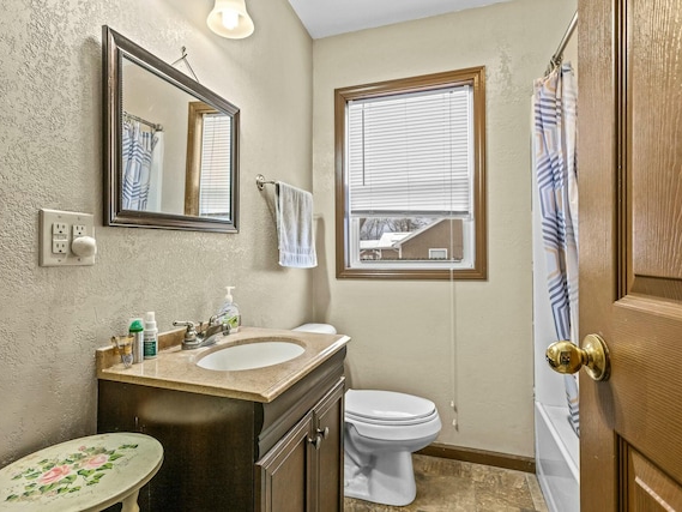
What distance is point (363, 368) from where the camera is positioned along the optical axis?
2306mm

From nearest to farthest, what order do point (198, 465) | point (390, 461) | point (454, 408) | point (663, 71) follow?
point (663, 71) < point (198, 465) < point (390, 461) < point (454, 408)

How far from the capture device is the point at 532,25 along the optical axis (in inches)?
80.9

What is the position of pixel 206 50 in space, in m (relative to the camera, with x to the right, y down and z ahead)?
(-0.51, -0.77, 1.42)

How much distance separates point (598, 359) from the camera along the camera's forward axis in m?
0.60

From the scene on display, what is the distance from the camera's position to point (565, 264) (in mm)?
1703

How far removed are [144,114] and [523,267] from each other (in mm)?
1891

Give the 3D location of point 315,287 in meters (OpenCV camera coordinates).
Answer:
(-0.16, 0.20, 2.40)

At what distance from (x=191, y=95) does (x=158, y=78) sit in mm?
143

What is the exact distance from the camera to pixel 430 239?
2265 mm

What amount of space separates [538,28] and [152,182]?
2.10 meters

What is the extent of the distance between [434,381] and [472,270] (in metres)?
0.67

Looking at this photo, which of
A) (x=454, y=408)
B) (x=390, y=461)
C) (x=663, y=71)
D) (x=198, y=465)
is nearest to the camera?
(x=663, y=71)

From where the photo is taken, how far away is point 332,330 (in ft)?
7.11

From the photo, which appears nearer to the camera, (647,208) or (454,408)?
(647,208)

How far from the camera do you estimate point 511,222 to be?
209 cm

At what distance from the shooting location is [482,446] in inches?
83.3

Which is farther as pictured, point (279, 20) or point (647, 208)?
point (279, 20)

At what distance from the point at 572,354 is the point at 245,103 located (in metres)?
1.56

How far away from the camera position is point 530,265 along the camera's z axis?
2.06 metres

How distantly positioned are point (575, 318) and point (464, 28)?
1670mm

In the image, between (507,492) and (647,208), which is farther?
(507,492)

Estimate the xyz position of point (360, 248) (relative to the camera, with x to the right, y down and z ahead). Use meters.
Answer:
(0.12, -0.05, 2.39)
